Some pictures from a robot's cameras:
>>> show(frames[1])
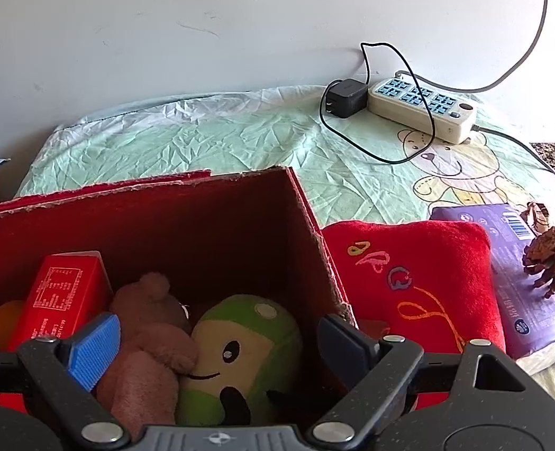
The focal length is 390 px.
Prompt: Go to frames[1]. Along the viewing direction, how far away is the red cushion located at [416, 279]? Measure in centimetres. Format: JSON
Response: {"result_cm": 23.9}

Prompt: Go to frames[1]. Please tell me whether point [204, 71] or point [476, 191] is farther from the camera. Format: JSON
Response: {"result": "point [204, 71]"}

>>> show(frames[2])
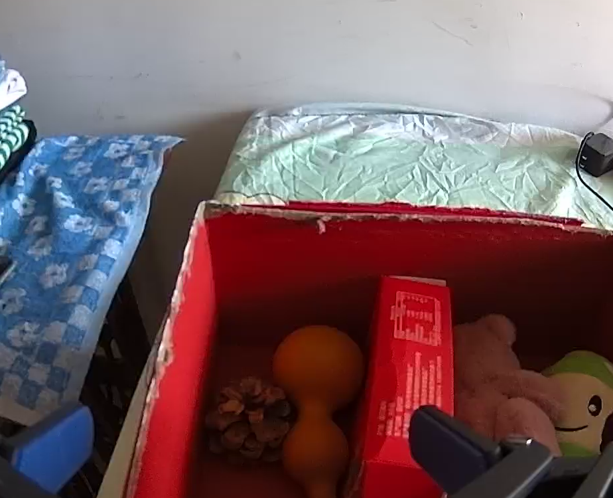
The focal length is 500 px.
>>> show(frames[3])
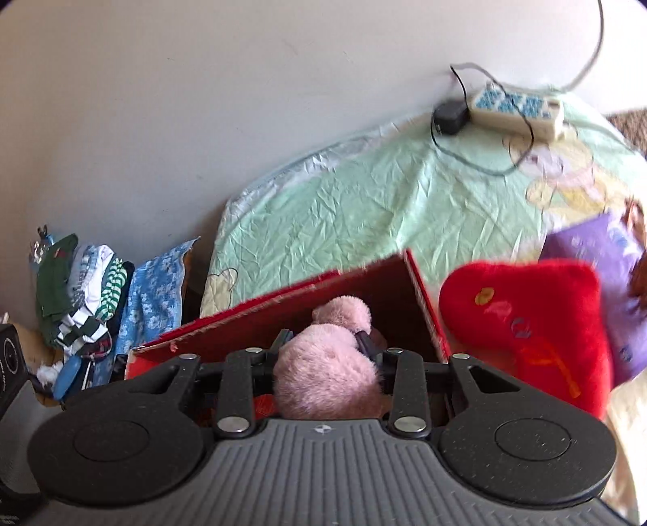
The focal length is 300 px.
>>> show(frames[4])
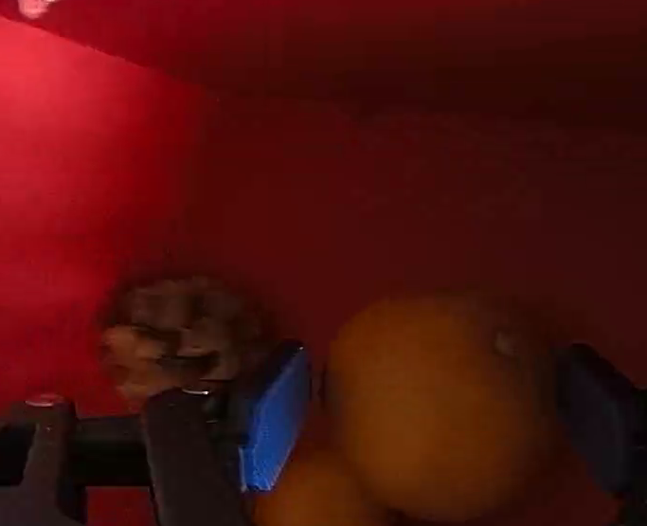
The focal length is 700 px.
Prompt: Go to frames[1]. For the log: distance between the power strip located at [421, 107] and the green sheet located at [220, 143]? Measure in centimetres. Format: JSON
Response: {"result_cm": 28.9}

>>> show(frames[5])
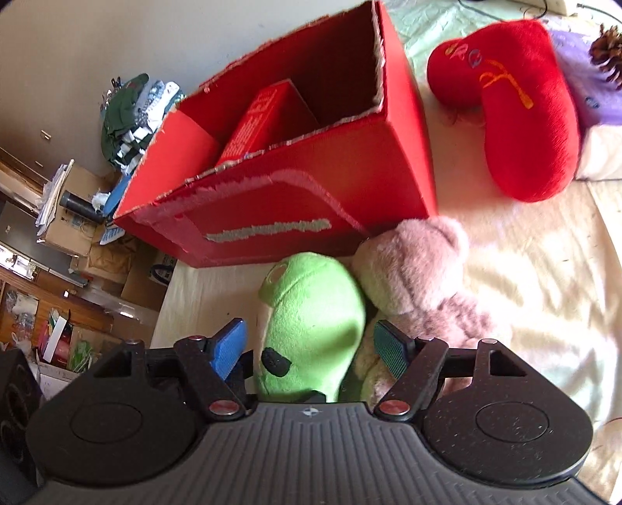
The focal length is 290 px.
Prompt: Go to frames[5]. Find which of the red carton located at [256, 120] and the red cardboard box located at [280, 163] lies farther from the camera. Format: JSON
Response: {"result": "red carton"}

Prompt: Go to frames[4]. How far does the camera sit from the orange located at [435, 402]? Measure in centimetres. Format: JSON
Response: {"result_cm": 12.1}

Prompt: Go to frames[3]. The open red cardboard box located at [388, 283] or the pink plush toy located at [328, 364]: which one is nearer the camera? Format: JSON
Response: {"result": "pink plush toy"}

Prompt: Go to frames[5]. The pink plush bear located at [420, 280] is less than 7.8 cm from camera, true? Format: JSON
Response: {"result": false}

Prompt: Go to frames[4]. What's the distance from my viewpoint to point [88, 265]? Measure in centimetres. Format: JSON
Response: {"result_cm": 22.0}

